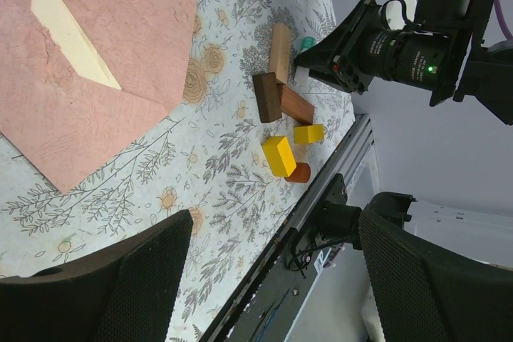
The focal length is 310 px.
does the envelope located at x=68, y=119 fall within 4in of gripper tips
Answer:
nope
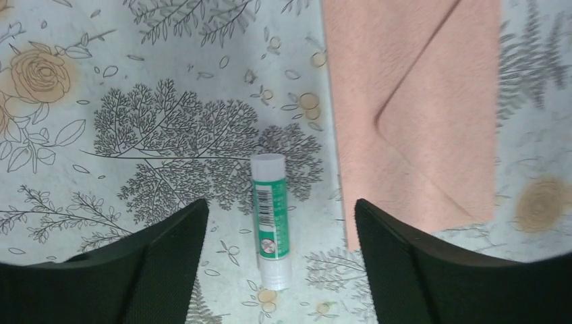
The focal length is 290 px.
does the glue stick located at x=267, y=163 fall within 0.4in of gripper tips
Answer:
nope
